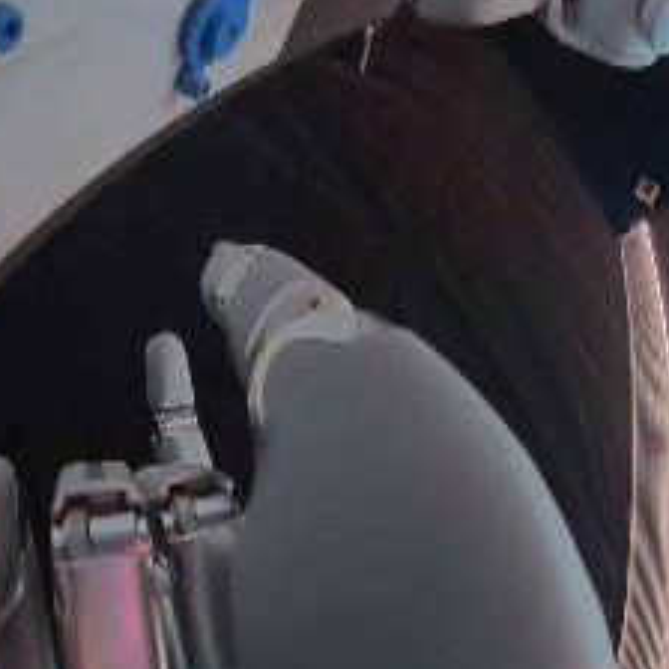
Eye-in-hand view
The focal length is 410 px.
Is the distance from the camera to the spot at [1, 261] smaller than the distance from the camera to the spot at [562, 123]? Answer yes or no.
yes
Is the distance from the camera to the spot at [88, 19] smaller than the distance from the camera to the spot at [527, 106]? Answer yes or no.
yes
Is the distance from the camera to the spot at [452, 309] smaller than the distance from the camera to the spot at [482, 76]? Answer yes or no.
yes
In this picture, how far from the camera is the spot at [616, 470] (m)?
1.38 meters, roughly.
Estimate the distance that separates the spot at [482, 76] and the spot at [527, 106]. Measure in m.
It's about 0.46 meters.
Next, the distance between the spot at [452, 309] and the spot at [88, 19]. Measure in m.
Estimated: 0.99 meters.
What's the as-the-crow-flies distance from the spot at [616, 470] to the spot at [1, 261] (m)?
roughly 1.85 meters
